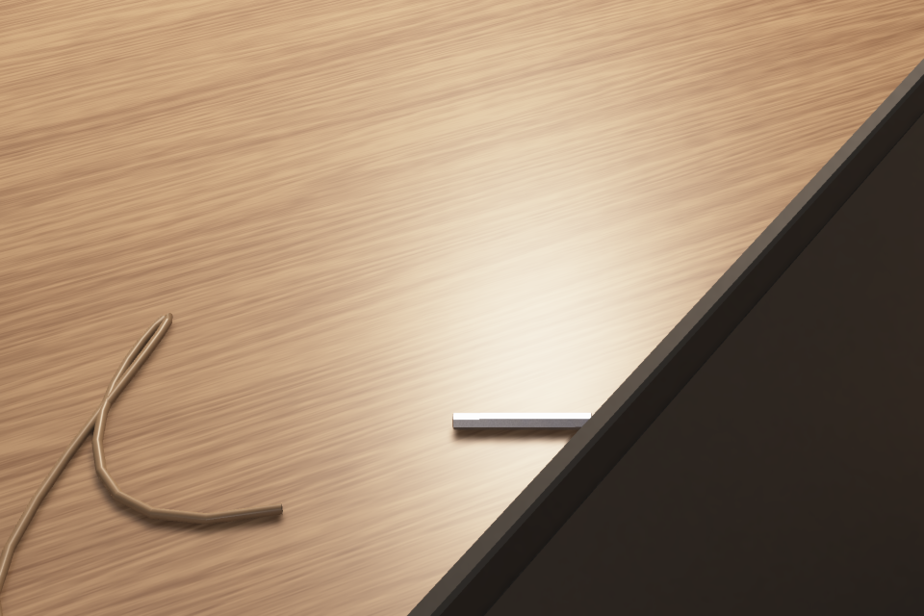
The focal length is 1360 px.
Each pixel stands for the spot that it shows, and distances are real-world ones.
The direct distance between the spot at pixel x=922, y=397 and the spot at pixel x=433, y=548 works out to 21cm.
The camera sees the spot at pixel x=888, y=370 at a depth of 41cm.
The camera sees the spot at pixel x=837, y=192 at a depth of 39cm.
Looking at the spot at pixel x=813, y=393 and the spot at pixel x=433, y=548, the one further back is the spot at pixel x=433, y=548.
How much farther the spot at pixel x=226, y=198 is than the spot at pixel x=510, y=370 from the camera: 13cm.
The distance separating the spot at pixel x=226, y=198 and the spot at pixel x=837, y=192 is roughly 44cm.
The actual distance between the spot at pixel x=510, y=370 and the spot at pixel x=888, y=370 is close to 24cm.
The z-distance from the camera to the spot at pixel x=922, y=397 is 42cm.
